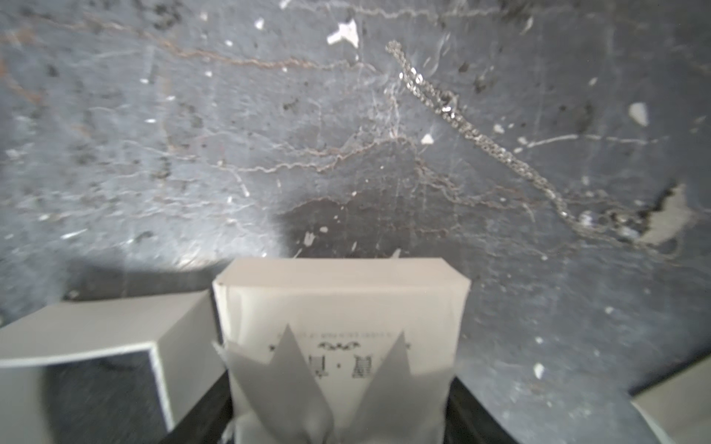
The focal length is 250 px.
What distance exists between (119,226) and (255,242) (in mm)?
58

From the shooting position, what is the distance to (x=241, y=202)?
4.00 inches

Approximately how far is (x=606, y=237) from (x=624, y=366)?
0.06 metres

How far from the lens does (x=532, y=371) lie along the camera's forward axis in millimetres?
115

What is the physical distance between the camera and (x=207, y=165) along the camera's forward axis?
9.9cm

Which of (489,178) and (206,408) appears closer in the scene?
(206,408)

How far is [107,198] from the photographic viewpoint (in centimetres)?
10.2

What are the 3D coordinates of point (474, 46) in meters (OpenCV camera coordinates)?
(0.047, -0.059, 0.088)

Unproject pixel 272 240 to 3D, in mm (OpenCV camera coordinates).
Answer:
(-29, 7, 104)

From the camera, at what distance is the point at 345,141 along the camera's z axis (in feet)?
0.32

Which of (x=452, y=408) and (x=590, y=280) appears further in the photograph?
(x=590, y=280)

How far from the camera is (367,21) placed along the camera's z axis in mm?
88

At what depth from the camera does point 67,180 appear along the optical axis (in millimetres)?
101

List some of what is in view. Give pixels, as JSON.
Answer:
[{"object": "lid", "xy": [339, 304]}]

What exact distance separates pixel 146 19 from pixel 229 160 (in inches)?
2.06

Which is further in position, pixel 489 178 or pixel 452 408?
pixel 489 178

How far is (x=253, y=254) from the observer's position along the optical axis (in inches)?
4.17

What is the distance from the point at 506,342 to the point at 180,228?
0.492ft
